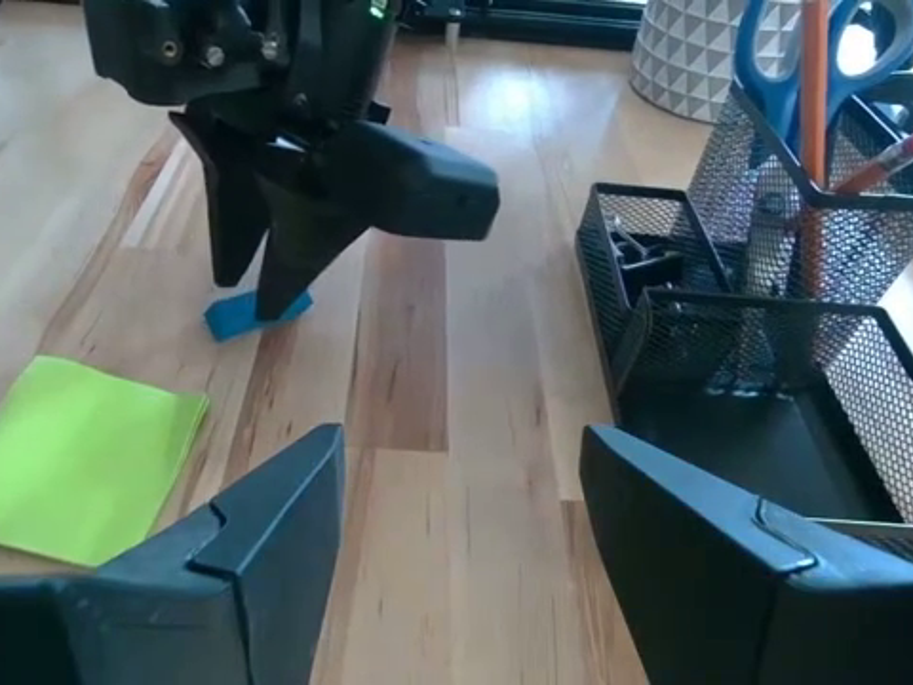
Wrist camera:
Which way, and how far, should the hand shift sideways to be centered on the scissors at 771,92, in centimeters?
Right by 14.0 cm
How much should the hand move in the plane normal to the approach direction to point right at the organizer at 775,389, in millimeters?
Right by 156 mm, then down by 64 mm
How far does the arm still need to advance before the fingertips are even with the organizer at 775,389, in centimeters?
16.4 cm
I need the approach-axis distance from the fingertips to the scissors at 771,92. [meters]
0.185 m
